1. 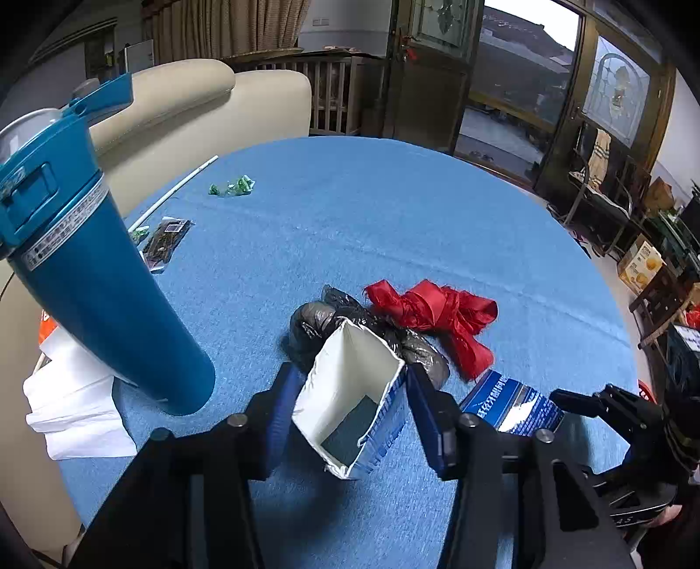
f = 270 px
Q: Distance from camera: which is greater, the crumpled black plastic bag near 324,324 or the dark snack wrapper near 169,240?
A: the dark snack wrapper
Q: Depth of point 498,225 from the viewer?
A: 15.0 inches
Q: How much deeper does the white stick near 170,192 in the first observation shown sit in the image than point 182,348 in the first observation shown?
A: 9.2 inches
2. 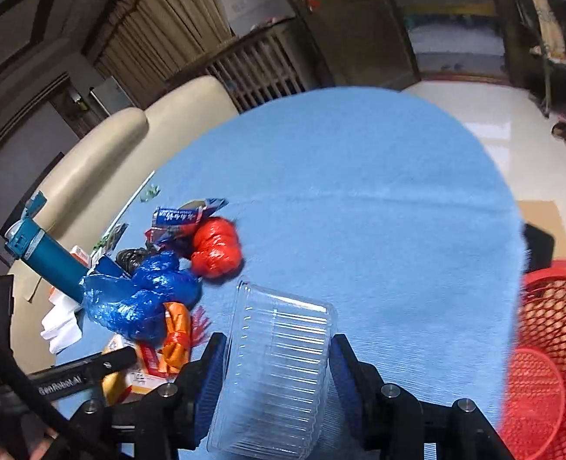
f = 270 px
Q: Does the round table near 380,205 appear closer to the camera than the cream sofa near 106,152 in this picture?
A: yes
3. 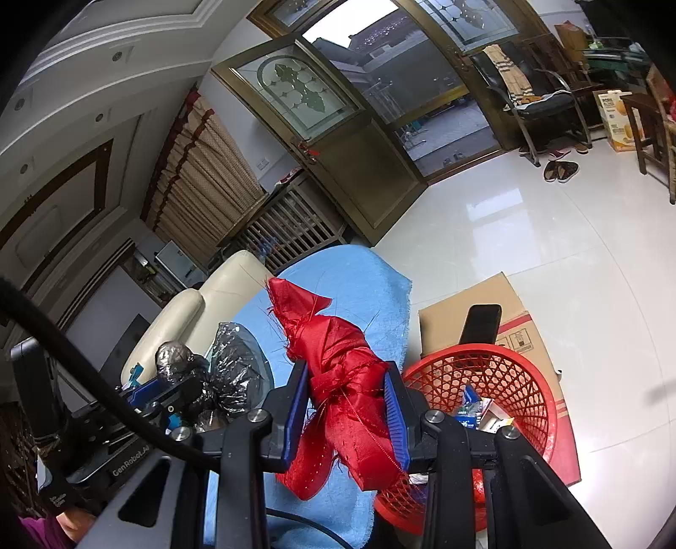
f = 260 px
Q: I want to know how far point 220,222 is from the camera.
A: 136.7 inches
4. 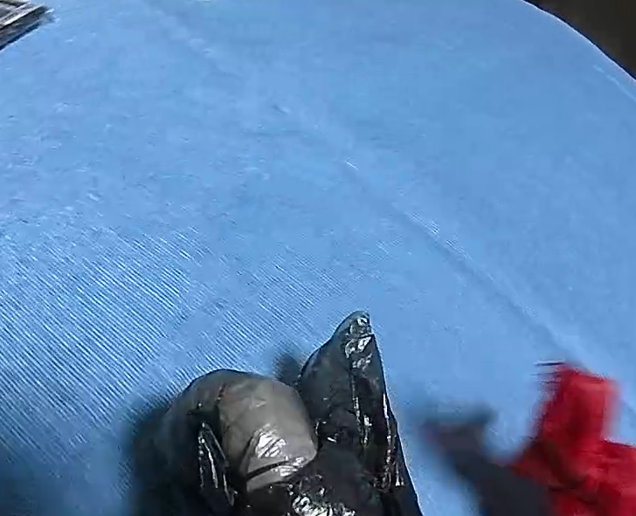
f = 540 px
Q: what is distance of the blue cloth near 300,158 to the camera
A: 9.1 inches
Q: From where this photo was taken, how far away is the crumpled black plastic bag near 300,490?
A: 3.9 inches
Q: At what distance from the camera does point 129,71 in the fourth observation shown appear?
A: 9.6 inches
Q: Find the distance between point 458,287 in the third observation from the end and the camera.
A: 6.6 inches
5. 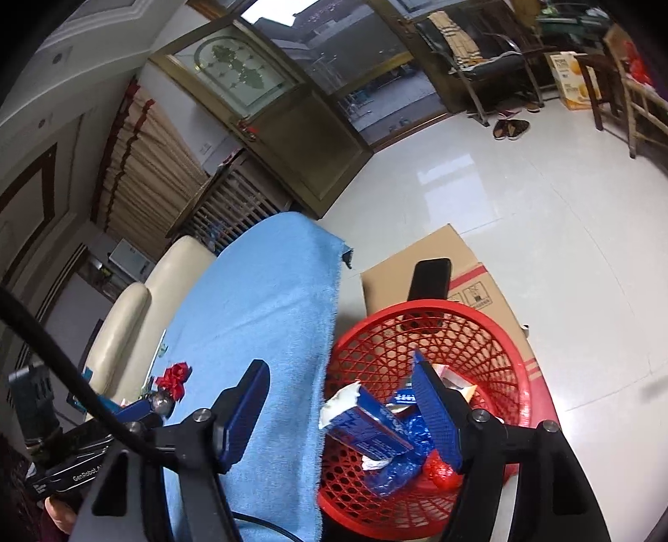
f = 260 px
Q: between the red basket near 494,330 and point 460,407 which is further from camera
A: the red basket near 494,330
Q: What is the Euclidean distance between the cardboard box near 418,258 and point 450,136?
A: 68.7 inches
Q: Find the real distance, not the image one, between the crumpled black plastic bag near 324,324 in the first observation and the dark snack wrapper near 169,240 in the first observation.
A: 10.5 inches
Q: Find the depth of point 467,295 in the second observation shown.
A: 6.3 inches
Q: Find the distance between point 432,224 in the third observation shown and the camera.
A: 70.0 inches
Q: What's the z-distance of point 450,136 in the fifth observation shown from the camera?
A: 66.2 inches
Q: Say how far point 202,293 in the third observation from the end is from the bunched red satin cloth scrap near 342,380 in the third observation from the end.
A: 44.8 inches
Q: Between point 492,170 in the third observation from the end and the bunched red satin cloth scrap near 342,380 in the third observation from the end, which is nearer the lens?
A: the bunched red satin cloth scrap near 342,380 in the third observation from the end
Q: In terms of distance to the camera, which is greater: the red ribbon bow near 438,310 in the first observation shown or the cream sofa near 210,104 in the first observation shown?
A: the cream sofa
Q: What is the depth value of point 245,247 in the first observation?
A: 11.9 inches
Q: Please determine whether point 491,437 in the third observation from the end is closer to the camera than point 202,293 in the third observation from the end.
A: yes
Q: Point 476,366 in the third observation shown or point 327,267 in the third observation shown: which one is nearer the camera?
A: point 476,366 in the third observation shown
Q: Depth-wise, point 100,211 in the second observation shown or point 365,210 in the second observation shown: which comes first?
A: point 365,210 in the second observation shown
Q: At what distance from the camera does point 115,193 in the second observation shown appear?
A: 27.6 inches
